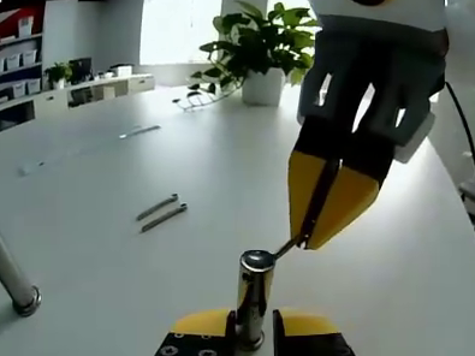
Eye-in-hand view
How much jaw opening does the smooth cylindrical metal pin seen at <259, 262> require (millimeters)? 12 millimeters.
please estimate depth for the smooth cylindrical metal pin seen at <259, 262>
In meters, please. 0.098 meters.
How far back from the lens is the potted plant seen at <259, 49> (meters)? 0.662 meters.
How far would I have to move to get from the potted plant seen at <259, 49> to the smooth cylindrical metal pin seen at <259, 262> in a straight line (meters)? 0.731 meters.
